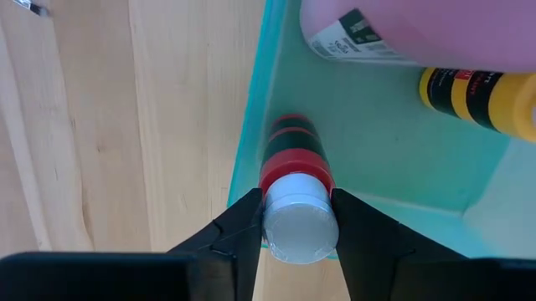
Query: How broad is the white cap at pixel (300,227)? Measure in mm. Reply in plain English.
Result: 24 mm or so.
